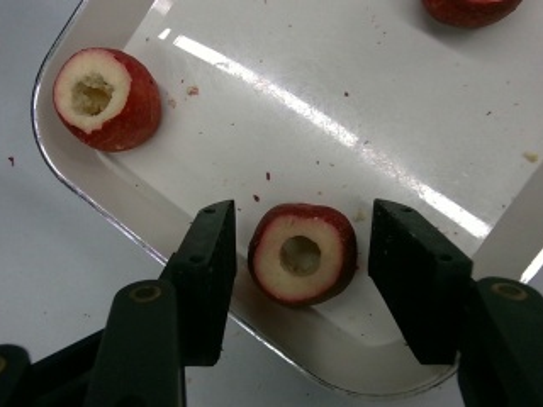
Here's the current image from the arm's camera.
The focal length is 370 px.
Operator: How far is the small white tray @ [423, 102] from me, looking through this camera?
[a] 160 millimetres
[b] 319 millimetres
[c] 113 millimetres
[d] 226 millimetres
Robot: [c]
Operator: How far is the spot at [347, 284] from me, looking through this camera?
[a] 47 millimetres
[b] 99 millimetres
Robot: [b]
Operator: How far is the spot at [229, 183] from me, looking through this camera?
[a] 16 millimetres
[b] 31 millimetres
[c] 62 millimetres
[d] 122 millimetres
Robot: [d]
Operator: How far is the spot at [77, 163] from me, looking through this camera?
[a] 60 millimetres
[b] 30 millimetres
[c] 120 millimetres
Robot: [c]
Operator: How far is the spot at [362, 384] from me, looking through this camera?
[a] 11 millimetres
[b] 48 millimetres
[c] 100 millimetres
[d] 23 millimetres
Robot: [c]
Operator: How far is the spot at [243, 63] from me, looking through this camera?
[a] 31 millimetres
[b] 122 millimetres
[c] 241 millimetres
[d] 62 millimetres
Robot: [b]
